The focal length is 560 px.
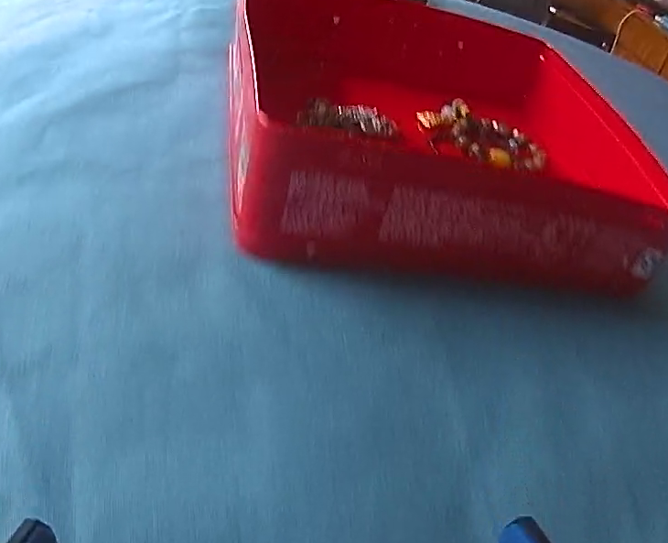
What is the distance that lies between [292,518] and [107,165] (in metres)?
0.204

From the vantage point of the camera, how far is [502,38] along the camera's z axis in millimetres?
419

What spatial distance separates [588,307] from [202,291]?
206mm

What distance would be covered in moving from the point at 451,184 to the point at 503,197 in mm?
27

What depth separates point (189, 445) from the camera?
0.589ft

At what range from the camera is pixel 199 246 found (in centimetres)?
24.8

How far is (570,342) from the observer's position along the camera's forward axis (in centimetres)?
26.7

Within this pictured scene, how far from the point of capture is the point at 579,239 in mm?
268

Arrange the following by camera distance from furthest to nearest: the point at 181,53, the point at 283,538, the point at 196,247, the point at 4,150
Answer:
the point at 181,53 → the point at 4,150 → the point at 196,247 → the point at 283,538

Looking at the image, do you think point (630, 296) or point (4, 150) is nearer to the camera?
point (4, 150)

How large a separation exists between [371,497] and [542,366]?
0.372 ft

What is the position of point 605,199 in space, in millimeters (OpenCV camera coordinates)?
(131, -40, 251)

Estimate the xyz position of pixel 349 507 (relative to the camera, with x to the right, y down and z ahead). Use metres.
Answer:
(0.006, 0.079, 0.178)

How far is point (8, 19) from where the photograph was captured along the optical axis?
41.2 centimetres

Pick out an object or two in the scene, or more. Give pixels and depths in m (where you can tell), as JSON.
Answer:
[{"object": "red box", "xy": [458, 223], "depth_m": 0.251}, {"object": "chain necklace", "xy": [344, 114]}]

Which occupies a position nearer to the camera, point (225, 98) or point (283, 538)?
point (283, 538)

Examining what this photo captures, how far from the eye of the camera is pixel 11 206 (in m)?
0.241

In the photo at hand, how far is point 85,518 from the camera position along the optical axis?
151mm
